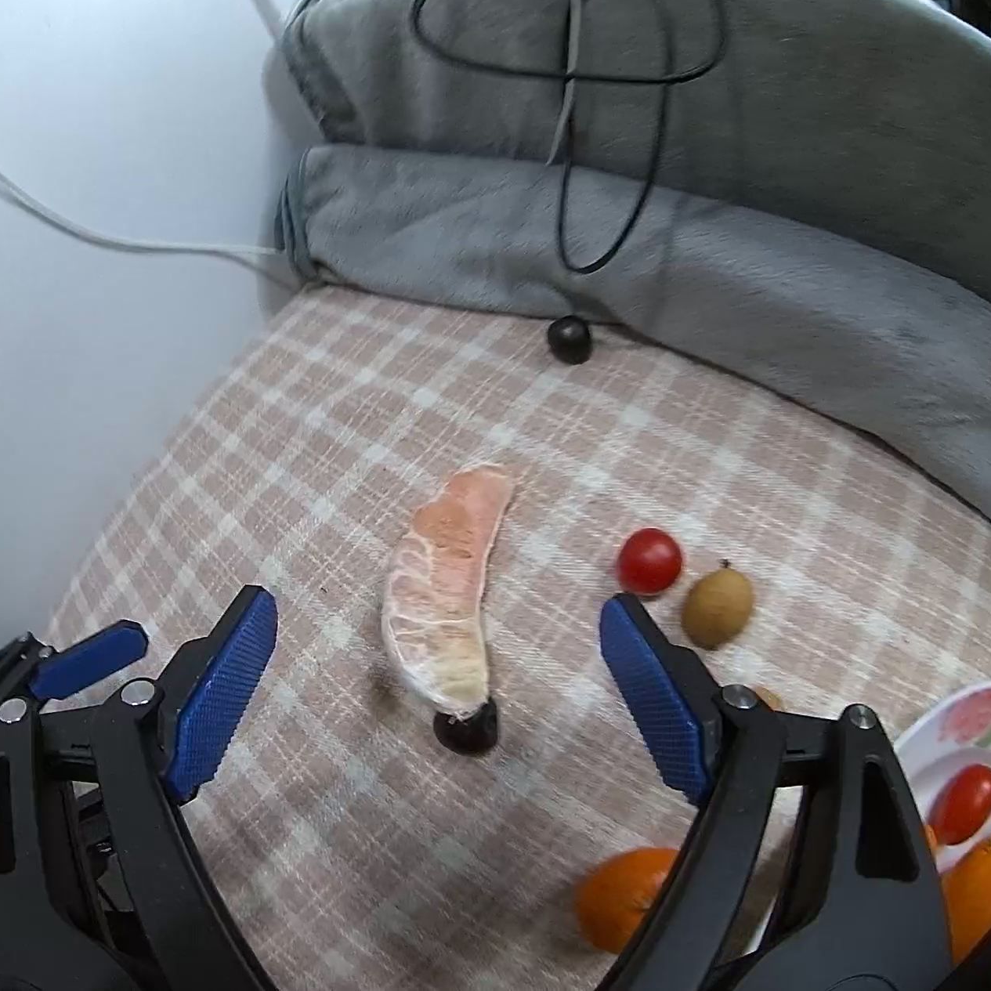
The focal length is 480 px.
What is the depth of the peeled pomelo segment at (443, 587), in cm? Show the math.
True size ≈ 3.7 cm
Edge pixels: (386, 580), (482, 592)
Size in the image = √((482 - 386)² + (592 - 580)²) = 97 px
Depth = focal length · true size / size in the image = 480 · 3.7 / 97 = 18.3 cm
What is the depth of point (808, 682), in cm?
12.6
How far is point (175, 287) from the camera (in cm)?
29.5
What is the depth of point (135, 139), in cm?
21.6
